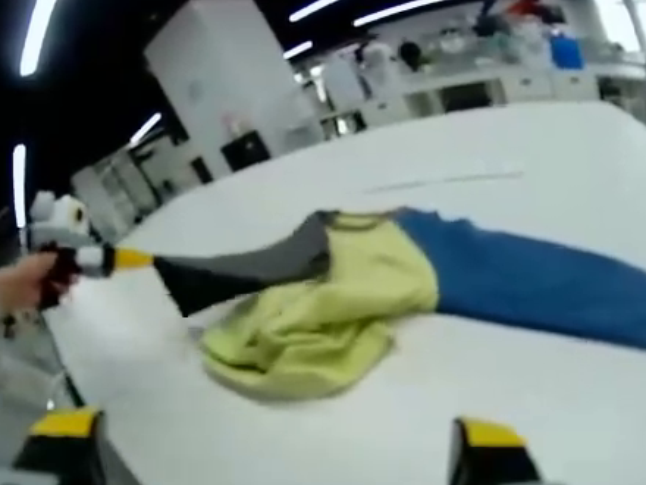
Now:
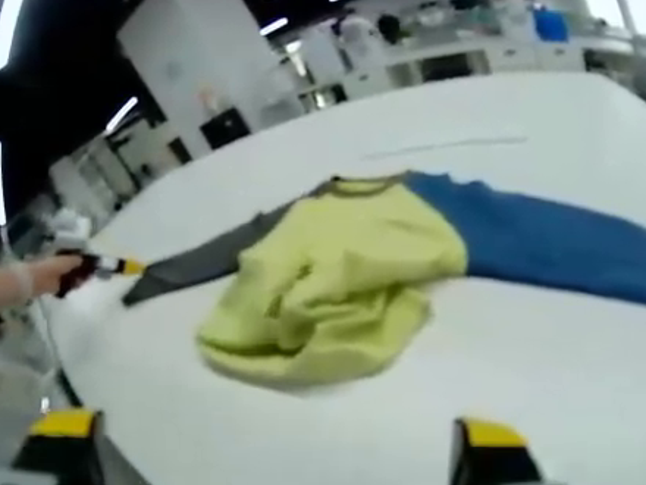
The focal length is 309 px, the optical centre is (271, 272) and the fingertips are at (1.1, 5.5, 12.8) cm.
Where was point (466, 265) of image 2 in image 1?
[436, 302]
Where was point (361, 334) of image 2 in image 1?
[326, 360]
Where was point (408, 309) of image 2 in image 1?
[373, 341]
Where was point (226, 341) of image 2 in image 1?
[216, 357]
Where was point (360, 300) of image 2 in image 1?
[330, 330]
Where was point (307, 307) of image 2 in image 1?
[280, 334]
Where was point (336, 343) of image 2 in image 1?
[302, 366]
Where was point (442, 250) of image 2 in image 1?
[415, 287]
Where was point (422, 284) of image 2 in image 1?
[392, 319]
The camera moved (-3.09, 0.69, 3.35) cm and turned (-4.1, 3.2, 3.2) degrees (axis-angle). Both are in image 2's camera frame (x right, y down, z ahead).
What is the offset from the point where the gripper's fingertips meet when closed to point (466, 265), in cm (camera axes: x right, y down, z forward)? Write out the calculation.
Same point in image 1: (436, 302)
Lens distortion: too large to triangulate
Depth ≈ 23.1 cm
Right of the camera ≈ 16.9 cm
Down from the camera ≈ -0.6 cm
From the fingertips = (right, down, depth) - fingertips = (16.9, -0.6, 23.1) - (1.1, 5.5, 12.8) = (15.8, -6.1, 10.3) cm
Between the fingers? no
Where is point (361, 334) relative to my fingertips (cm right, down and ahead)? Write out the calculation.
Same point in image 1: (326, 360)
Lens distortion: small
Corrected for the turn = (326, 360) rotated by (4.1, -3.2, -3.2) degrees = (312, 333)
Disparity in x = 312 - 361 = -49 px
Pixels from centre = 312 - 271 = 41 px
Depth = (focal length * move right - pixels from centre * move ahead) / disparity = (309 * (-3.09) - 41 * 3.35) / (-49) = (-954.81 - 137.35) / (-49) = -1092.16 / (-49) = 22.3 cm
Right of the camera ≈ 6.8 cm
Down from the camera ≈ 4.7 cm
From the fingertips = (right, down, depth) - fingertips = (6.8, 4.7, 22.3) - (1.1, 5.5, 12.8) = (5.7, -0.8, 9.5) cm
Between the fingers? no
